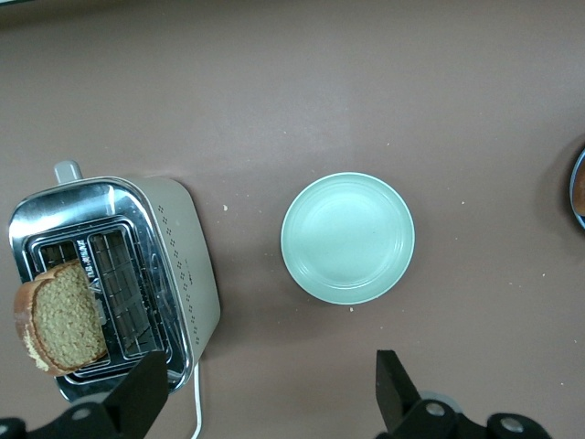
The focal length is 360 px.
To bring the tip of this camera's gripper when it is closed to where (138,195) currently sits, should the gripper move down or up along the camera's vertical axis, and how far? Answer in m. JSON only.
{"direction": "up", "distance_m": 0.091}

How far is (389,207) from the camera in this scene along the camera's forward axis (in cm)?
53.1

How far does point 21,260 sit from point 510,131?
2.159 ft

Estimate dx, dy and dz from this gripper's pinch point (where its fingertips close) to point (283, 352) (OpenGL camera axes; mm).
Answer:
(-9, -147, -408)

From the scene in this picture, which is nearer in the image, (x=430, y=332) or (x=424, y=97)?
(x=424, y=97)

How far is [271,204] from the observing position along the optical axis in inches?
21.37

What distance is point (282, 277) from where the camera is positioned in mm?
557

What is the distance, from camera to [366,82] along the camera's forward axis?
1.716 ft

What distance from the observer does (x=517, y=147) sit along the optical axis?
53.8 cm

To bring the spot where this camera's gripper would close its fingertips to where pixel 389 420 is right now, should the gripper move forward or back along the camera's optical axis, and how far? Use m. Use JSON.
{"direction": "back", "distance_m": 0.036}

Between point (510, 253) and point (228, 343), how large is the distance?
47.1 cm

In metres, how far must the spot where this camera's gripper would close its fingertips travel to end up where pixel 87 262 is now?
0.285

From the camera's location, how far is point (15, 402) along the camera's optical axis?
57.6cm

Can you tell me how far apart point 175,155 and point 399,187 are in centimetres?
34.5

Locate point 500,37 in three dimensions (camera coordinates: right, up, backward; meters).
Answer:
(0.303, 0.274, -0.518)

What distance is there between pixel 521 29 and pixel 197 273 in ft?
1.906

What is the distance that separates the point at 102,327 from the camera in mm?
374

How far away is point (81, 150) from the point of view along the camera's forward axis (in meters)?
0.528

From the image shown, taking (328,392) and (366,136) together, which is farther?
(328,392)

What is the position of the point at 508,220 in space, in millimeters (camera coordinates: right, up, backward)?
(334, 4, -552)

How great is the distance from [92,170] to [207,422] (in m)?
0.444

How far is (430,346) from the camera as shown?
1.888 ft

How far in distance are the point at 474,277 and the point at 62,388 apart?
1.886 ft

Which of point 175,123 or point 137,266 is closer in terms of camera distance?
point 137,266

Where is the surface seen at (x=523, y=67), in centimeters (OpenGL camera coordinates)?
(34.0, 23.3, -52.3)
